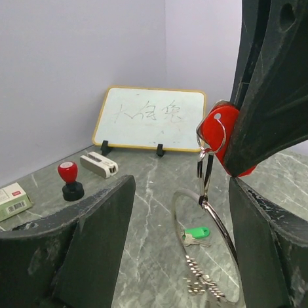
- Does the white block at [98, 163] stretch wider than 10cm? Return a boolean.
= false
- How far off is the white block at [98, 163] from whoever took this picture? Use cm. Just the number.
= 59.4
